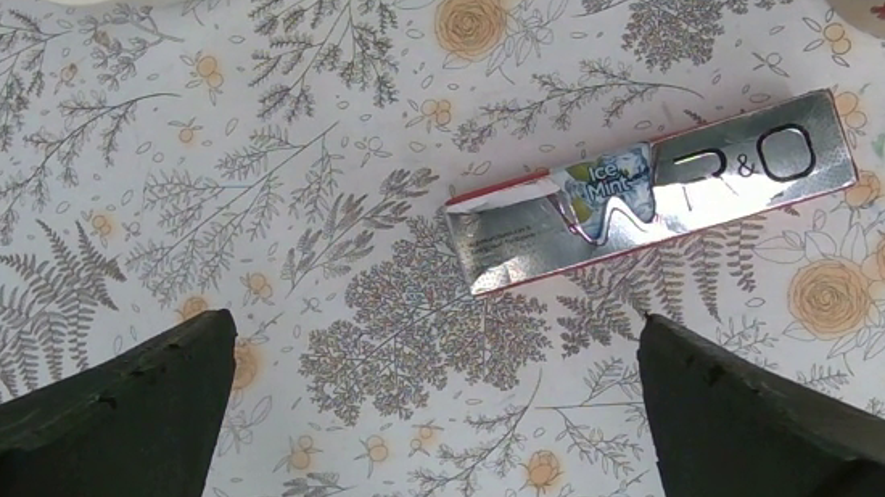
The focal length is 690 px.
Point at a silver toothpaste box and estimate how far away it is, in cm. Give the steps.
Location: (657, 190)
Endpoints: (458, 249), (842, 135)
Size in pixels = sqrt((842 - 458)**2 + (249 - 135)**2) = 401 px
Actual size ~ 18.3 cm
Depth = focal length * actual size / size in pixels = 690 * 18.3 / 401 = 31.5 cm
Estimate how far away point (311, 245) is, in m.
0.399
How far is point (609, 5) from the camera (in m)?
0.368
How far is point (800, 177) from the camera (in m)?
0.313
